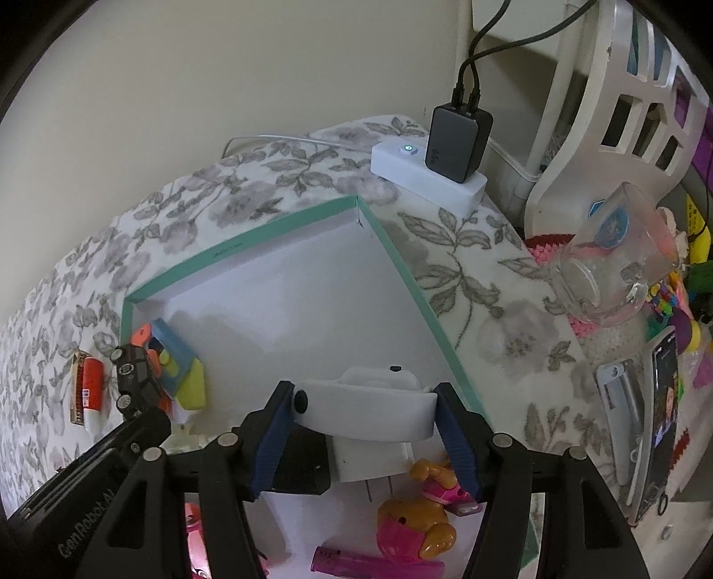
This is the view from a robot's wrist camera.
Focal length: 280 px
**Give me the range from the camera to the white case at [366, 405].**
roughly 9.5cm

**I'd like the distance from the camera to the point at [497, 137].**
roughly 41.6cm

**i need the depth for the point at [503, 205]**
roughly 32.6cm

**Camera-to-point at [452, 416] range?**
roughly 8.6cm

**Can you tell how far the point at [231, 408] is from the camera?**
roughly 16.4cm

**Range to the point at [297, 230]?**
roughly 21.3cm

